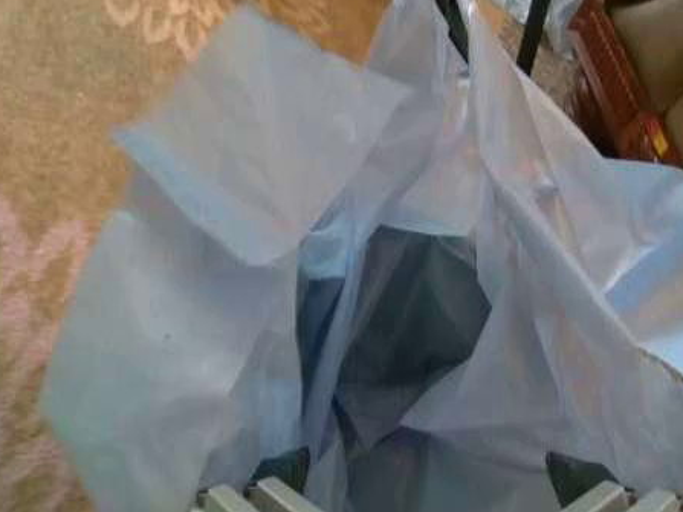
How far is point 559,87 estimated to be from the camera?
42.56 inches

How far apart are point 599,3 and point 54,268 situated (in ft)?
3.215

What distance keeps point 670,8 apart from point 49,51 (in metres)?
0.927

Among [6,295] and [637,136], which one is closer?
[6,295]

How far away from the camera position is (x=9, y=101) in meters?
0.529

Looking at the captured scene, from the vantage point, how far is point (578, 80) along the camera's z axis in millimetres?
1035

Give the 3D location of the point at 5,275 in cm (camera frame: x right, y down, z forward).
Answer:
(-28.2, 1.4, 45.4)

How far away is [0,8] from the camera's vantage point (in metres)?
0.576

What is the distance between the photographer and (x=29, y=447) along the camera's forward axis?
15.89 inches

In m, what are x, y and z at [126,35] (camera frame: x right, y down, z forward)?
(-0.249, -0.192, 0.629)

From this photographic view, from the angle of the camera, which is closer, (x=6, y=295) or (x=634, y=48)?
(x=6, y=295)

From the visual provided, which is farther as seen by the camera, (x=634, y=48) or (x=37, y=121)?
(x=634, y=48)

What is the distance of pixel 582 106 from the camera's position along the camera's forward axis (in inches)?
39.65

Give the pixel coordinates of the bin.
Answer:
(404,318)

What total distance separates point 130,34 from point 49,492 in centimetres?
40.9

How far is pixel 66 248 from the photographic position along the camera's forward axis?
486 mm

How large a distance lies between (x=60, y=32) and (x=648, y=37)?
35.65 inches

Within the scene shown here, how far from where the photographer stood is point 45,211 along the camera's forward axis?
0.492m
